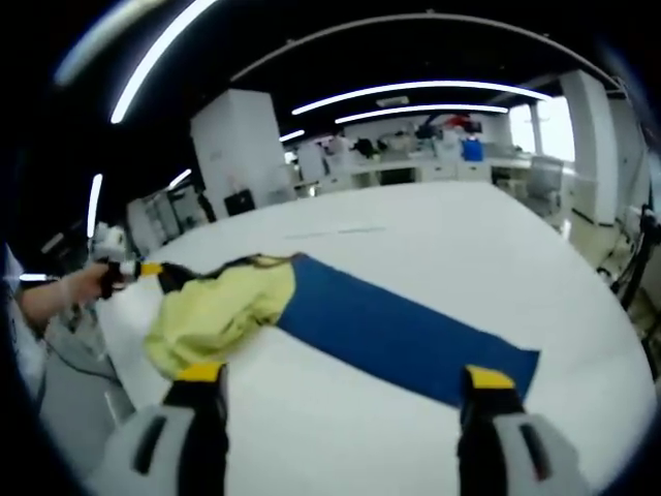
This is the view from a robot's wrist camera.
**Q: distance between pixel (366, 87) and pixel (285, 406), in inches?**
206.5

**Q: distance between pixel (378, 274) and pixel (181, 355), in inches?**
12.7

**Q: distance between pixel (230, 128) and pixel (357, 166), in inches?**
73.6

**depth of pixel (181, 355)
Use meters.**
0.214

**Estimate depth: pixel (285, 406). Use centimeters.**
17.2

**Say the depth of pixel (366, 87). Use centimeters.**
348.0

